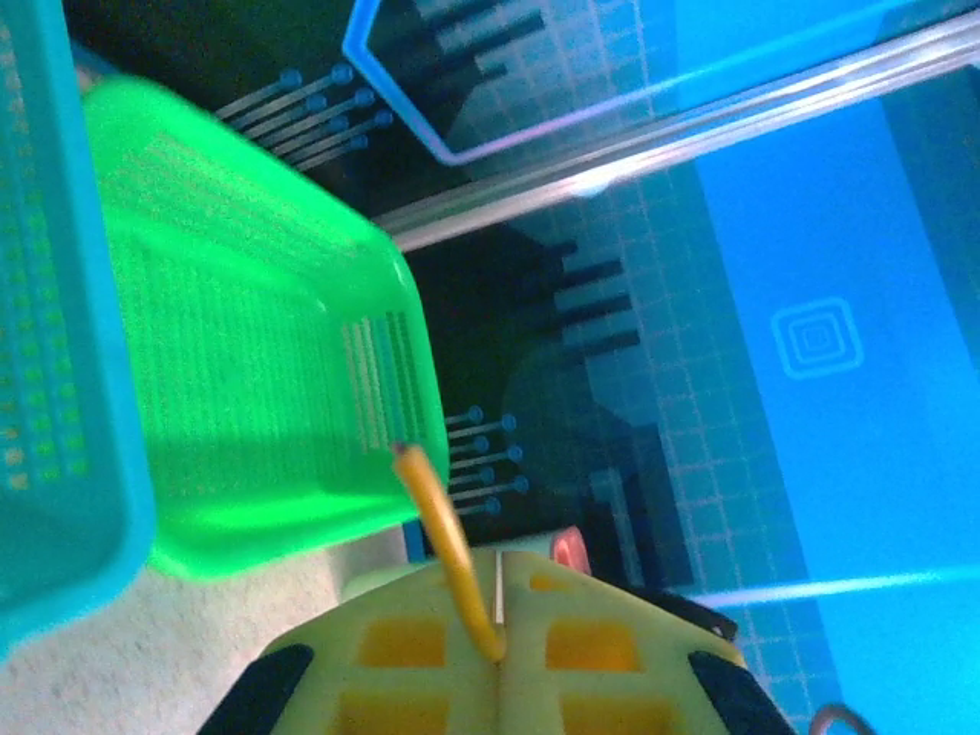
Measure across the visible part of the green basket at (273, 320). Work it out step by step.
Real size ~ 26.3 cm
Opposite edges: (246, 141), (306, 549)
Size in the image = sqrt((306 - 246)**2 + (549 - 141)**2) = 412 px
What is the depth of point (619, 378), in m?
0.675
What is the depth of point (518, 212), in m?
0.731
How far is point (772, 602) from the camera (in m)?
0.599
